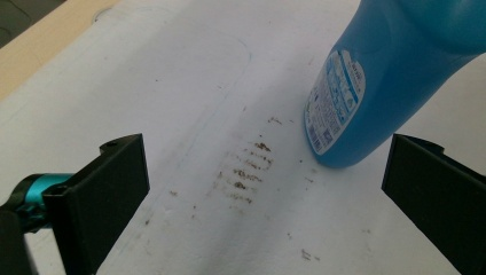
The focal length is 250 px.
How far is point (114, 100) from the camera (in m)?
0.267
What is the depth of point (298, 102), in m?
0.275
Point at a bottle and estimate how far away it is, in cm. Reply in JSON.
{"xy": [409, 41], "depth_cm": 11.6}
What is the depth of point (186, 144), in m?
0.247
